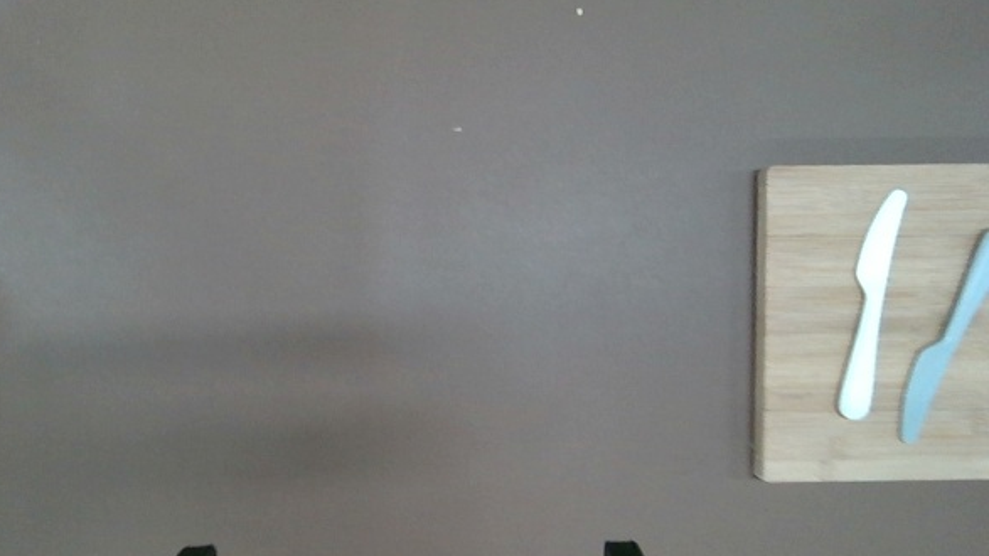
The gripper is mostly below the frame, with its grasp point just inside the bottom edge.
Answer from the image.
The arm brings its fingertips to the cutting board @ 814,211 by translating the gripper 28.1 centimeters right, 10.0 centimeters up and 32.6 centimeters forward.
